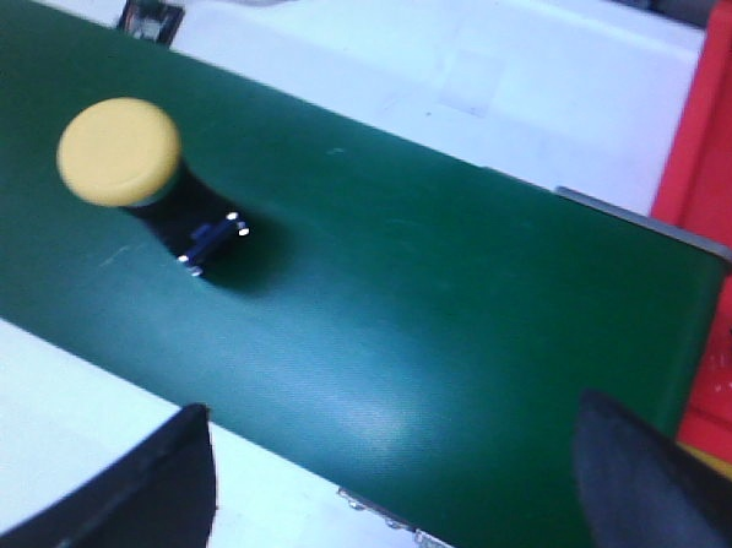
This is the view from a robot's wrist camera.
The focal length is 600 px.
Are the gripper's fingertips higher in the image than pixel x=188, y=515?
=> Yes.
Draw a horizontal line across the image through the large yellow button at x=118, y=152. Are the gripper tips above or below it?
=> Below.
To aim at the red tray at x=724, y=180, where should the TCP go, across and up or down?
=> Right 180 mm, up 5 mm.
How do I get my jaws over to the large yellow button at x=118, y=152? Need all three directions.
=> Left 74 mm, up 46 mm, forward 62 mm.
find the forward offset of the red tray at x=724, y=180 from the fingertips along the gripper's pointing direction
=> About 236 mm.
